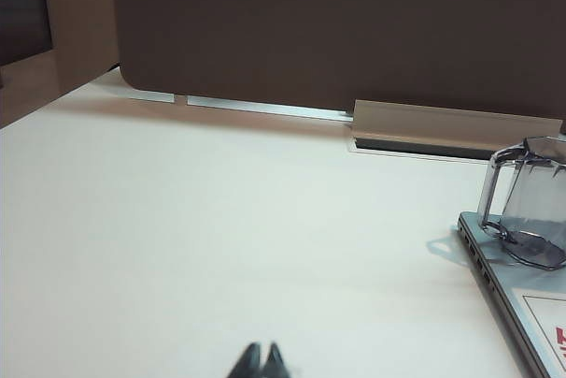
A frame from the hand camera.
The way the curved handle seen at column 503, row 155 must go, vertically in the frame, to land at the laptop seen at column 546, row 307 is down.
As seen in the photo, from the laptop seen at column 546, row 307 the gripper is off to the left.
From the jaws, the curved handle seen at column 503, row 155 is off to the right as seen in the photo.
